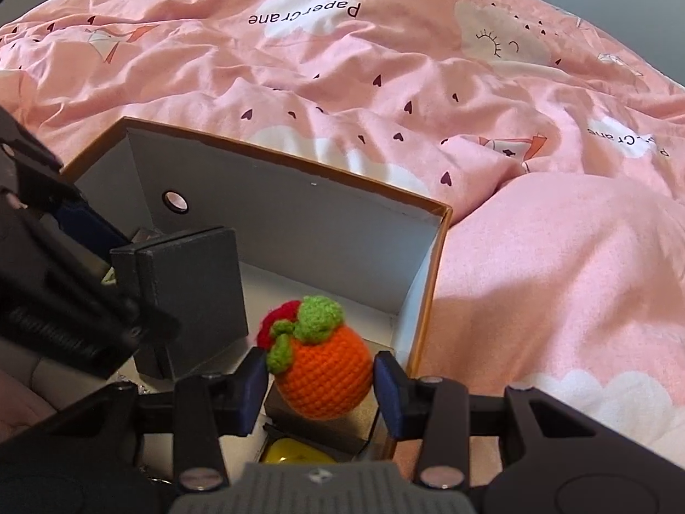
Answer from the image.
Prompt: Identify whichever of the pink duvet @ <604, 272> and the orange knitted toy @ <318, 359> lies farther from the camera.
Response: pink duvet

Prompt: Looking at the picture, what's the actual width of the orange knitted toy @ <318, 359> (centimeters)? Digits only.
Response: 3.4

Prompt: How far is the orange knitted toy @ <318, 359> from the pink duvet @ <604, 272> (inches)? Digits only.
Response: 7.7

